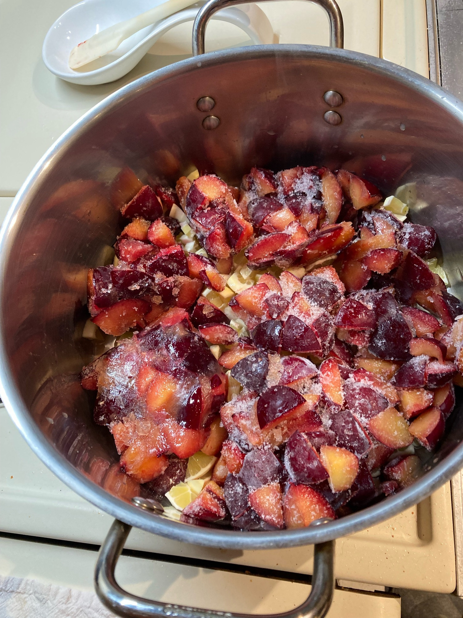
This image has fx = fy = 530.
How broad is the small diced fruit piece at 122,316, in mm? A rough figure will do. 23 millimetres.
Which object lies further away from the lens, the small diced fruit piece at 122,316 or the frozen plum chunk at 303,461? The small diced fruit piece.
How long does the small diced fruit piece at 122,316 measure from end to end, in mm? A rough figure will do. 44 millimetres.
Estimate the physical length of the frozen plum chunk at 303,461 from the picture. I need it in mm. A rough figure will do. 32 millimetres.
